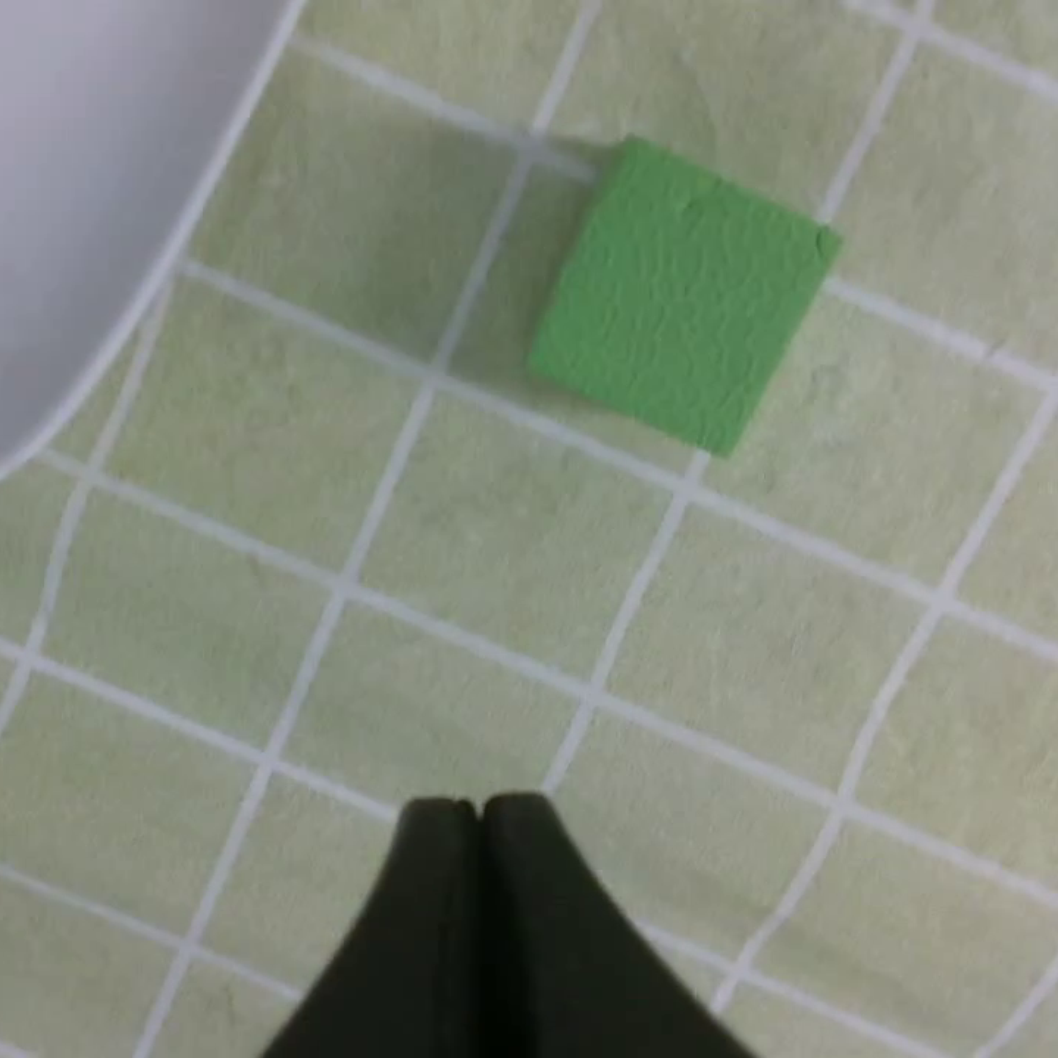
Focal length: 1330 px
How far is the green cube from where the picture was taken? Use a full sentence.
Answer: Measured from the camera, the green cube is 7.3 in away.
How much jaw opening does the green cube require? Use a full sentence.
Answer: The width of the green cube is 1.3 in.
